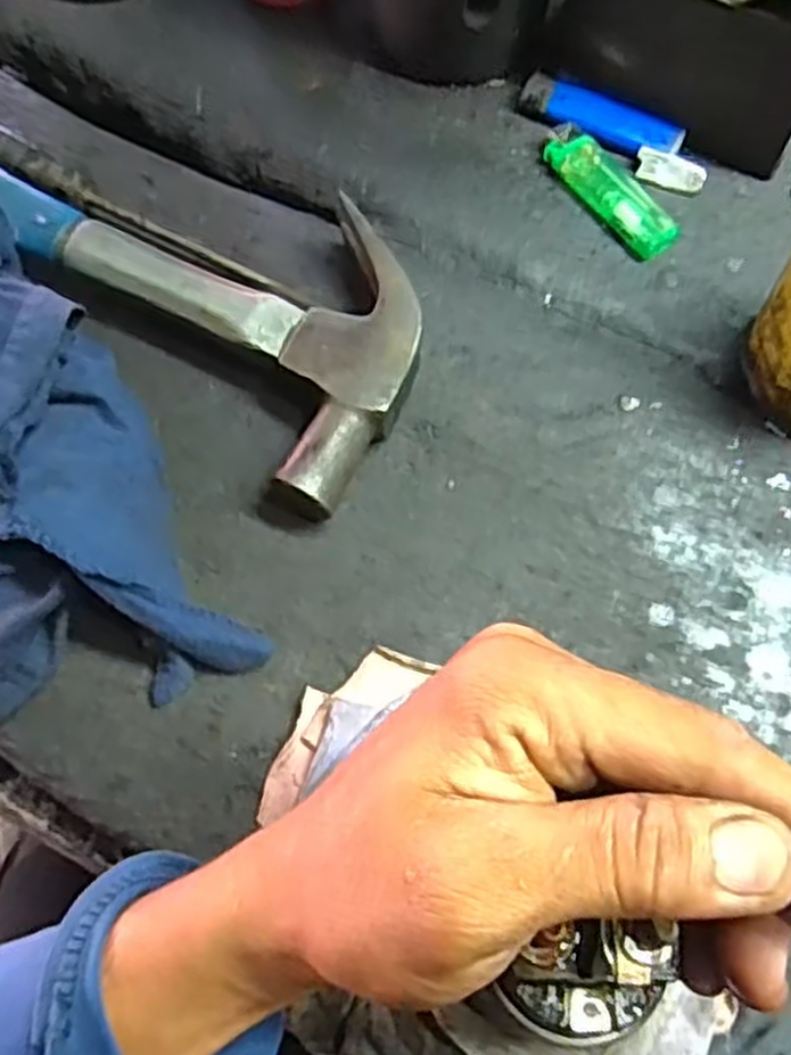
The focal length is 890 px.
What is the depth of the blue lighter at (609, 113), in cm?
42.9
